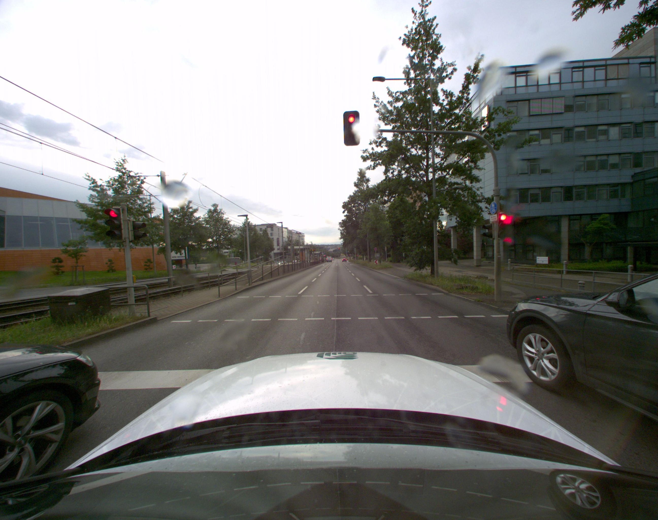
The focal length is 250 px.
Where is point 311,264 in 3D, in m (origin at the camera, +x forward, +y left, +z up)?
(51.02, 4.57, -1.20)

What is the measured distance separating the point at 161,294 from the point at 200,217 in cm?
3539

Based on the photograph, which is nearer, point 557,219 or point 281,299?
point 281,299

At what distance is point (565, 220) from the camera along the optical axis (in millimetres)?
29344

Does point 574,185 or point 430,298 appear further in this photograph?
point 574,185

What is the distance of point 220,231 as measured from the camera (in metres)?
51.1

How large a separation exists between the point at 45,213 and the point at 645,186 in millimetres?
77107

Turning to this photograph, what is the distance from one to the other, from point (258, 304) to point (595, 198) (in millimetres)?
39614

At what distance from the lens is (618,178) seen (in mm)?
28480

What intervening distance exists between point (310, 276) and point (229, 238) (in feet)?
116

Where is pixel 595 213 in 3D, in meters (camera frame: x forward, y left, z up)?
(29.17, -31.05, 5.25)

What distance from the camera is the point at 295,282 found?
16293 millimetres

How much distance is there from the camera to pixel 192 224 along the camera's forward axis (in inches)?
1662

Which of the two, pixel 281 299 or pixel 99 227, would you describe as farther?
pixel 99 227

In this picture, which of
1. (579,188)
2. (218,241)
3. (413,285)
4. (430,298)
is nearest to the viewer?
(430,298)

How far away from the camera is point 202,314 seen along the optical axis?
7244 mm

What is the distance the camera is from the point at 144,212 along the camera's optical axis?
101ft

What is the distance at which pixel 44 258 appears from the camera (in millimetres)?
34881

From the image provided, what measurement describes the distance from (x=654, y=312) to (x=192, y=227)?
154 ft

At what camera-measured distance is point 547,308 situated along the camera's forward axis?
109 inches

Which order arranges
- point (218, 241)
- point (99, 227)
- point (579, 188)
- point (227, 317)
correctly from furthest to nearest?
point (218, 241), point (579, 188), point (99, 227), point (227, 317)

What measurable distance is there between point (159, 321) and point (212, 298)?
11.7ft

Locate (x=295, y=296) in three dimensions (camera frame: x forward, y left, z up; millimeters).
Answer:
(10355, 1616, -1579)
